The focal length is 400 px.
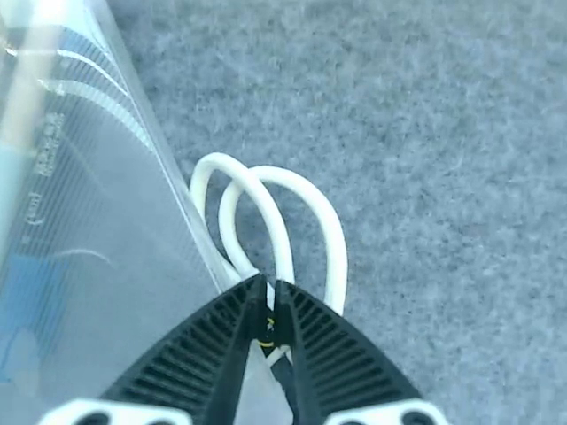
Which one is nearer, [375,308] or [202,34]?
[375,308]

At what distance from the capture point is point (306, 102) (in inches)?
6.19

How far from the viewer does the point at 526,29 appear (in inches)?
6.50

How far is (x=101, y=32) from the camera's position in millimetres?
158

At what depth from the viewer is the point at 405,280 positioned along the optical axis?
14.3 cm

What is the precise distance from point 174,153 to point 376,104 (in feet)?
0.27

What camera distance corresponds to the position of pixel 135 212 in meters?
0.14

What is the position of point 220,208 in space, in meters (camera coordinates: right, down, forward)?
(-0.026, -0.002, 0.141)

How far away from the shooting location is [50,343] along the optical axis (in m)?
0.13

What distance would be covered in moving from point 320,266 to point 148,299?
0.195ft

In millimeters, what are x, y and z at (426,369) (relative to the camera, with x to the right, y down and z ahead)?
(45, 53, 136)

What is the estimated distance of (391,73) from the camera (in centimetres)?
16.0

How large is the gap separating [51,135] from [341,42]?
0.12 m

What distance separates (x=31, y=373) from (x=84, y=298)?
0.03 meters

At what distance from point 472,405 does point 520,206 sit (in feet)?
0.24

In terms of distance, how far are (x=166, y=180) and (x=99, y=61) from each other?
55 mm

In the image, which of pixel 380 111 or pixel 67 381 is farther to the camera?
pixel 380 111

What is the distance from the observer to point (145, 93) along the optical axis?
0.516 feet

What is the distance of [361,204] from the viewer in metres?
0.15

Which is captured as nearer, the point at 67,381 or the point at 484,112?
the point at 67,381

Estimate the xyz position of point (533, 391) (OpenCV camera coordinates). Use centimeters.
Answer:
(8.1, 6.1, 13.5)
